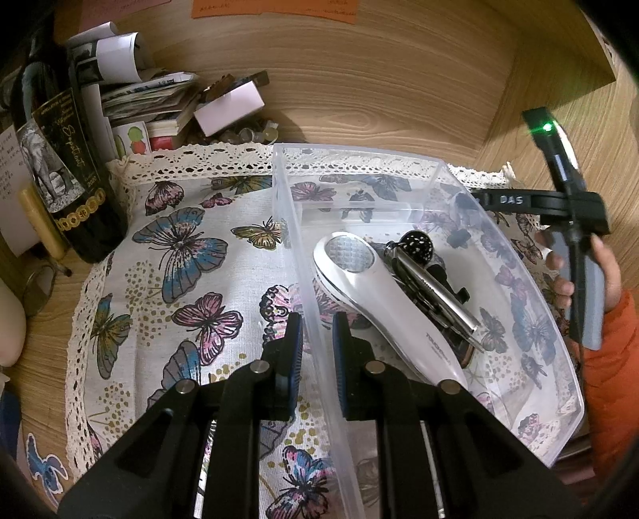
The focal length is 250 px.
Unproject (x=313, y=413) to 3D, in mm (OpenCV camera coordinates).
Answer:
(-3, 91, 124)

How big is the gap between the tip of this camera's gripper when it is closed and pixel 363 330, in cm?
4.8

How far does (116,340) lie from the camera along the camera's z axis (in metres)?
0.124

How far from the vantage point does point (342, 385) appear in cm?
7.2

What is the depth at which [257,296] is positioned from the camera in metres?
0.167

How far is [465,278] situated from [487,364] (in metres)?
0.090

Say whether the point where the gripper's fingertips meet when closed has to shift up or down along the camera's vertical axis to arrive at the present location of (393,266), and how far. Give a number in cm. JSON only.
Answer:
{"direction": "up", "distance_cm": 2.8}

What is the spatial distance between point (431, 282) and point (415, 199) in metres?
0.102

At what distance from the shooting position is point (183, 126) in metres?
0.192

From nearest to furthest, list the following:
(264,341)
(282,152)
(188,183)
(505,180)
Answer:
(264,341) < (282,152) < (188,183) < (505,180)

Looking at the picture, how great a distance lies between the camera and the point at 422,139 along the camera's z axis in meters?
0.364

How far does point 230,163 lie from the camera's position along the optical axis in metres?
0.221

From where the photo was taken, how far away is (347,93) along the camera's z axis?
0.940 feet

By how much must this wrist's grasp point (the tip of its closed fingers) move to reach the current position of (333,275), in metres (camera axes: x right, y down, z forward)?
(0.009, -0.024, 0.020)

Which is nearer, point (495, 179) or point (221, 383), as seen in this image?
point (221, 383)

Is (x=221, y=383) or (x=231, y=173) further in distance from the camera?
(x=231, y=173)

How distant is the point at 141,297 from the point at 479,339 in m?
0.275

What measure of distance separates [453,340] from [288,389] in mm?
136

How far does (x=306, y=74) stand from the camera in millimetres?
255

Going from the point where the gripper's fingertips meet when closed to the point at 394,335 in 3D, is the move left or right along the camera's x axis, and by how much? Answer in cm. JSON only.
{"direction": "right", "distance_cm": 4.7}

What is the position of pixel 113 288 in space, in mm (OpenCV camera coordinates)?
(-171, 25, 150)

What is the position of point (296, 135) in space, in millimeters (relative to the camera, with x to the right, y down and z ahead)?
(-33, -177, 322)

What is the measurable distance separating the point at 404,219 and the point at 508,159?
30.7 centimetres

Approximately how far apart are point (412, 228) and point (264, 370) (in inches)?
8.55

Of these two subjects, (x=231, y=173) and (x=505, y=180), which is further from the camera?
(x=505, y=180)

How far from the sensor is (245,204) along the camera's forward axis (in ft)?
0.732

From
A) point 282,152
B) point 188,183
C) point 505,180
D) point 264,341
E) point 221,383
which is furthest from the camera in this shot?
point 505,180
